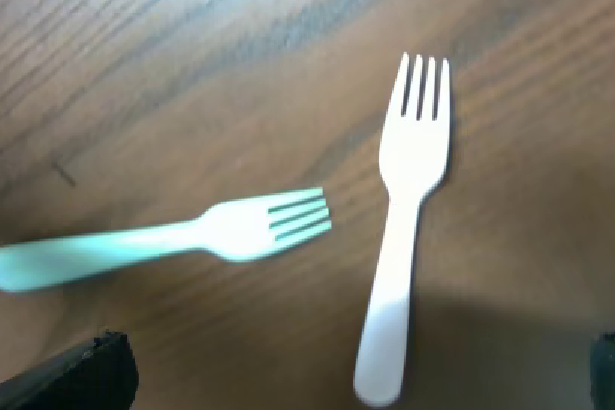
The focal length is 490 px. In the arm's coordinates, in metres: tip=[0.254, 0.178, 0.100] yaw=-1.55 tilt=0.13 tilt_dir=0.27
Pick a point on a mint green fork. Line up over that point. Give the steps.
Mint green fork: at (249, 229)
Where the gripper would land: (360, 180)
Gap right in the picture ≈ -0.046 m
Gap up in the picture ≈ -0.021 m
Picture right, in the arm's axes = (cos(yaw), sin(yaw)) = (cos(-1.55), sin(-1.55)) = (0.021, -1.000)
Picture up, in the arm's axes = (-sin(yaw), cos(yaw)) = (1.000, 0.021)
Move = gap right × picture right + gap up × picture up = -0.046 × (0.021, -1.000) + (-0.021) × (1.000, 0.021) = (-0.022, 0.046) m
Goal = tip + move = (0.254, 0.178) + (-0.022, 0.046) = (0.232, 0.224) m
Distance to move = √((-0.022)² + 0.046²) = 0.051 m
Lined up before the move (within 0.02 m)? 0.051 ≥ 0.02, so no
